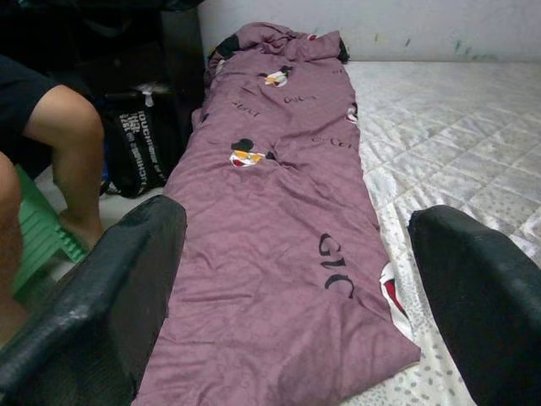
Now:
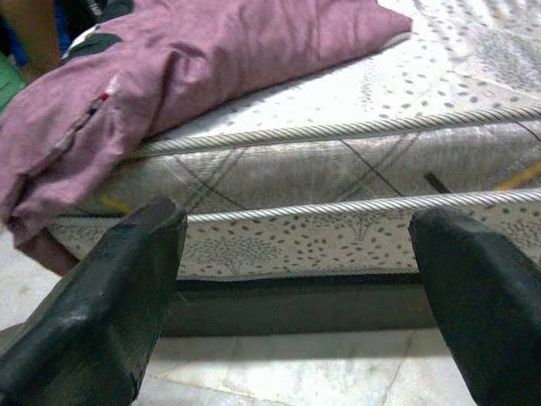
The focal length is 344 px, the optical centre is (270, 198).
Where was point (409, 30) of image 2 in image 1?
[419, 359]
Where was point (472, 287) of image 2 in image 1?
on the gripper
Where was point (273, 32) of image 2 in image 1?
[304, 387]
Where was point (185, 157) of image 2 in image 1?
out of view
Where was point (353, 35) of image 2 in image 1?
[371, 370]
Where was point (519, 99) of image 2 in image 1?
out of view
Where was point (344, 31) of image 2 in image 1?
[364, 367]
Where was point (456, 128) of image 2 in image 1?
out of view
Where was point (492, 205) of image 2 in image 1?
out of view
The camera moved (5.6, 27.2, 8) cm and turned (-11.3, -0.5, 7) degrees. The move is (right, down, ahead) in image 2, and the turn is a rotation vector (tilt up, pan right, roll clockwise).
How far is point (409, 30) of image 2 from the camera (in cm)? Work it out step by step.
Match in image 1: (419, 359)
Lens distortion: small
With the camera's turn undone = (419, 359) rotated by (11.3, 0.5, -7) degrees = (427, 265)
Parallax in y = 265 − 30 = 235 px
Pixels from centre = 265 − 198 = 67 px
Depth = (focal length × move down − pixels from centre × move ahead) / parallax = (344 × 27.2 − 67 × 8) / 235 = (9356.8 − 536) / 235 = 8820.8 / 235 = 37.5 cm
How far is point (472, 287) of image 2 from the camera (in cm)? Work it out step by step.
Match in image 1: it moves with the camera, so can't triangulate
Depth by eye ≈ 7.0 cm
